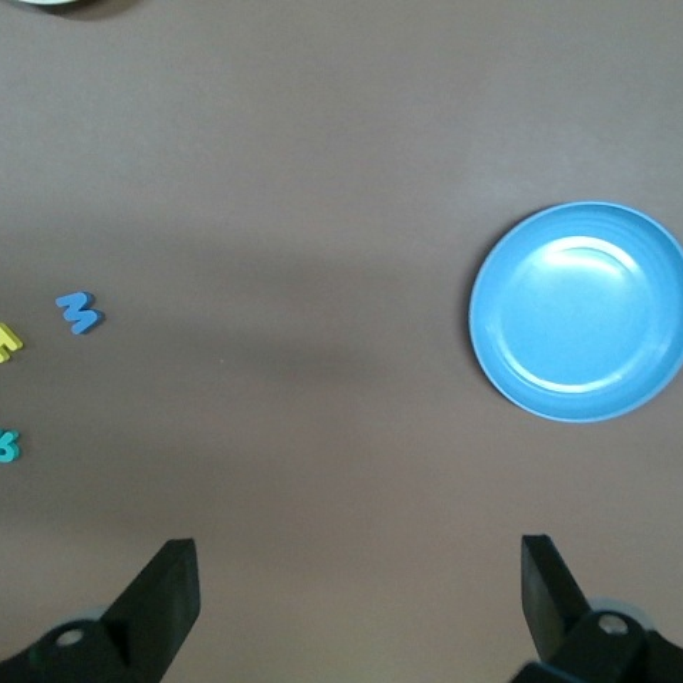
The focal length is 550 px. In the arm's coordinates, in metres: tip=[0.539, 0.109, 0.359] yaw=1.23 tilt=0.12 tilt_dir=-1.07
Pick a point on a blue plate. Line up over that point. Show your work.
Blue plate: pixel (585, 306)
Going straight down, the gripper lands at: (413, 327)
Offset right in the image: about 0.155 m
Offset up in the image: about 0.020 m
Image right, in the arm's axes = (cos(yaw), sin(yaw)) = (cos(1.23), sin(1.23)) = (0.334, 0.942)
Image up, in the arm's axes = (-sin(yaw), cos(yaw)) = (-0.942, 0.334)
Move = offset right * image right + offset up * image up = 0.155 * (0.334, 0.942) + 0.020 * (-0.942, 0.334) = (0.033, 0.153) m
New position = tip + move = (0.539, 0.109) + (0.033, 0.153) = (0.572, 0.262) m
Length of the move = sqrt(0.033^2 + 0.153^2) = 0.157 m
Already lined up (within 0.02 m)? 0.157 >= 0.02, so no
